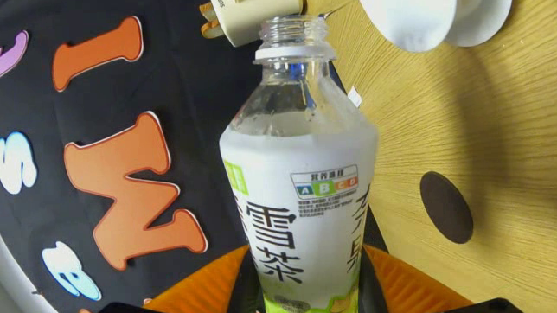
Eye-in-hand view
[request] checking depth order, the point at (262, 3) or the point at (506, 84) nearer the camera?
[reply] The point at (506, 84)
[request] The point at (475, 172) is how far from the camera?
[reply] 177 mm
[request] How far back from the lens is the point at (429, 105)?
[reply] 209 mm
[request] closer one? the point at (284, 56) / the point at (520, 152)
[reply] The point at (284, 56)
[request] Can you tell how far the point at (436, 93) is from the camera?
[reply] 192 mm
